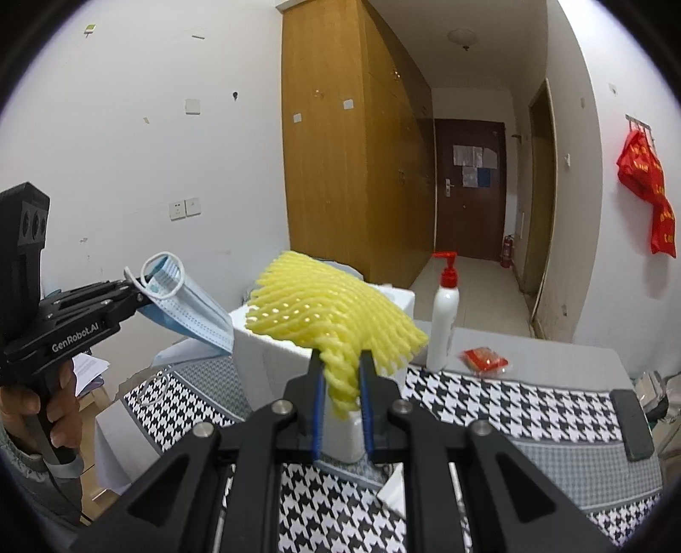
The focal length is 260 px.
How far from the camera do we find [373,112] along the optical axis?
1.28 meters

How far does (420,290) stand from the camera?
8.305ft

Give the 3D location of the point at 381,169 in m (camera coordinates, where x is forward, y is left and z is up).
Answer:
(1.498, -0.255, 0.750)

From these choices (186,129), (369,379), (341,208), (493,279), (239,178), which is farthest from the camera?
(493,279)

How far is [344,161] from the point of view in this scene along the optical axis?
4.440ft

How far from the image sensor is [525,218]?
233.0 centimetres

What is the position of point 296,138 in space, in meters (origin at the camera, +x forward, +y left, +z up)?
(1.432, 0.280, 0.955)

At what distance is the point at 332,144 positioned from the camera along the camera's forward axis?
4.421 feet

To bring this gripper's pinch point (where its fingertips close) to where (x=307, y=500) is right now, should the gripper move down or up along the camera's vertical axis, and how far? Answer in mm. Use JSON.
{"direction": "down", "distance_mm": 195}

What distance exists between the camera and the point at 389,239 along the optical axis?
182.5cm

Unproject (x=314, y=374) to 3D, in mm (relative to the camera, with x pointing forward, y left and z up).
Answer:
(93, 10, -31)

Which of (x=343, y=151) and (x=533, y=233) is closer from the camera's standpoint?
(x=343, y=151)

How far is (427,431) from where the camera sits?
0.06 m

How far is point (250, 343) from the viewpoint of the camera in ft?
0.83

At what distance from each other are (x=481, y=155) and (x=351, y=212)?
8.977ft

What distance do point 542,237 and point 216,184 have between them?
279.9cm

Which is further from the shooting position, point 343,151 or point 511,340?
point 343,151

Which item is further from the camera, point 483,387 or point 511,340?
point 511,340

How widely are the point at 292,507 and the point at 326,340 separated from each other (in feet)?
0.79

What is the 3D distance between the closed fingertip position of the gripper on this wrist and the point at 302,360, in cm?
9.9

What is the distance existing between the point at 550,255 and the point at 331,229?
1.66m

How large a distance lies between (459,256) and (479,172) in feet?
4.21

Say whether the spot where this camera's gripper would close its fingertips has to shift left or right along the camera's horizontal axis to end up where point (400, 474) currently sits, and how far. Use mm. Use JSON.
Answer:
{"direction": "right", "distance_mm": 61}

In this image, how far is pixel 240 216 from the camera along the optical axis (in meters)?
1.34

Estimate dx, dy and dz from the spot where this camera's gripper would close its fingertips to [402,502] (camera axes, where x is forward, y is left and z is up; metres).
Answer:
(0.066, -0.062, -0.182)

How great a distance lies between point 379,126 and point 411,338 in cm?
164.5

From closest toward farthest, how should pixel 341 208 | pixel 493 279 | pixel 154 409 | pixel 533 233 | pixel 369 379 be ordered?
pixel 369 379, pixel 154 409, pixel 341 208, pixel 533 233, pixel 493 279
